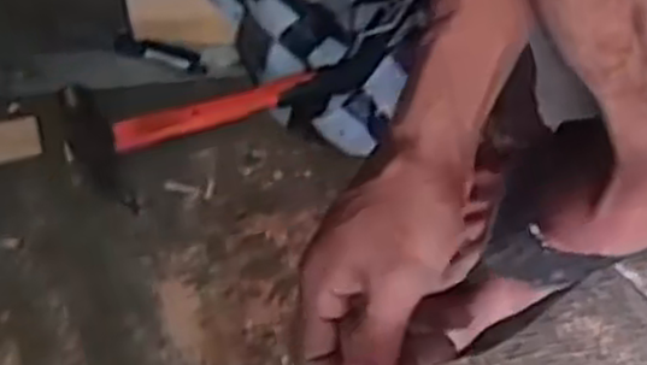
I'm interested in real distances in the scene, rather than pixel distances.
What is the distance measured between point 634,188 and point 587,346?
0.132 m

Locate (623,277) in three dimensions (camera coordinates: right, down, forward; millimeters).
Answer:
(205, 65, 616)

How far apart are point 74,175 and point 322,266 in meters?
0.269

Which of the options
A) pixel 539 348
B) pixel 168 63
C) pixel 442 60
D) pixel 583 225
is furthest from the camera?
pixel 168 63

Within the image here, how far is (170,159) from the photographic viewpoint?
633mm

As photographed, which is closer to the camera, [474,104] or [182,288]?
[474,104]

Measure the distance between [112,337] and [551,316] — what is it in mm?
294

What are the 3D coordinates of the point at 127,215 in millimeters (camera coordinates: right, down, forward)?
(-137, 23, 619)

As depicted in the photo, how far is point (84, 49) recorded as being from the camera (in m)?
0.666

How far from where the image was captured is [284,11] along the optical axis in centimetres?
65.2

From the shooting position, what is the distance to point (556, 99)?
65.0cm

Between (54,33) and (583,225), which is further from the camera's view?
(54,33)

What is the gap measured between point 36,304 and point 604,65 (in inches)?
15.51

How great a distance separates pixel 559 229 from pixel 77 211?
321 millimetres

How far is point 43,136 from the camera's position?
0.626m

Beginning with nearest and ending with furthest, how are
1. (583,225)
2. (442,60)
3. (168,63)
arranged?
(442,60) < (583,225) < (168,63)

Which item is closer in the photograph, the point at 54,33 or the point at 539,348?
the point at 539,348

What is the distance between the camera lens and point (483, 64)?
1.392 feet

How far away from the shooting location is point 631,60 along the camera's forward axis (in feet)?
1.252

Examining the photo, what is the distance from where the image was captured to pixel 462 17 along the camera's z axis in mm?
416

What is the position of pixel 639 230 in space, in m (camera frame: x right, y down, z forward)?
(0.193, 0.030, 0.554)

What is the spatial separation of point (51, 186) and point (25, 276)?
0.066 meters

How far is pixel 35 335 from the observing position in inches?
22.90
